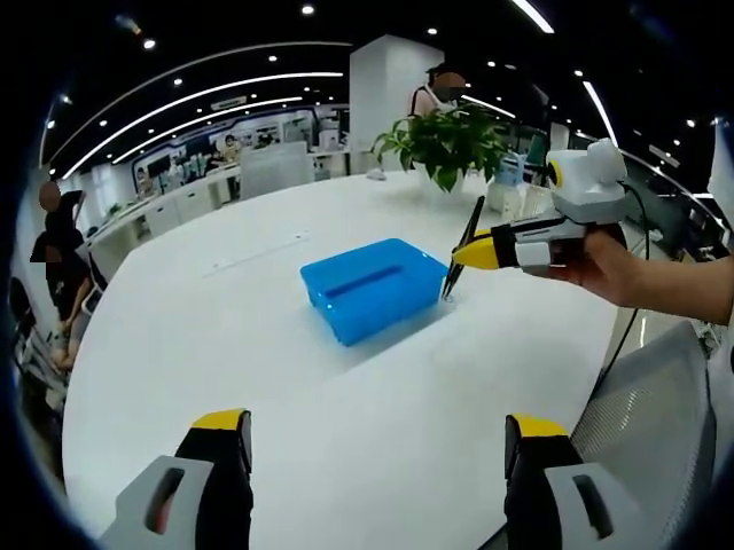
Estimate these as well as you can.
Is it the surface at (242, 458) or the surface at (359, 327) that's farther from the camera? Answer in a sentence. Answer: My answer is the surface at (359, 327).
At what distance from the camera does the surface at (187, 391) appear? Tell me briefly. Answer: Around 0.214 metres.
At what distance from the camera does the surface at (546, 383) appear? Answer in a sentence. Answer: It's 0.225 metres away.
